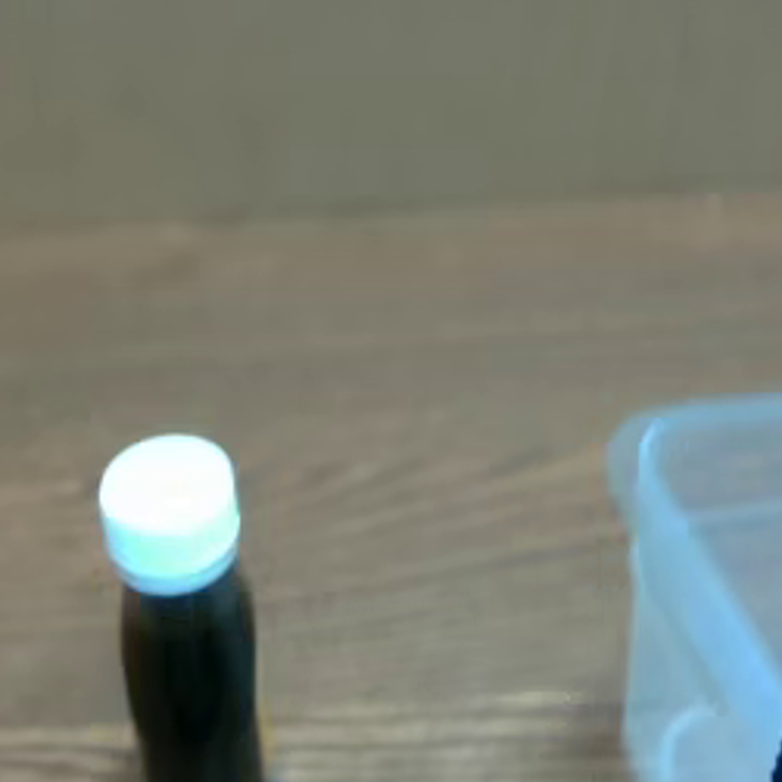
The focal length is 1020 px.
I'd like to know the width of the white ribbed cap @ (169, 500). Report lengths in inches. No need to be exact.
1 in
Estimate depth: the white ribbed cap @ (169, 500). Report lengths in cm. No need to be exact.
22 cm
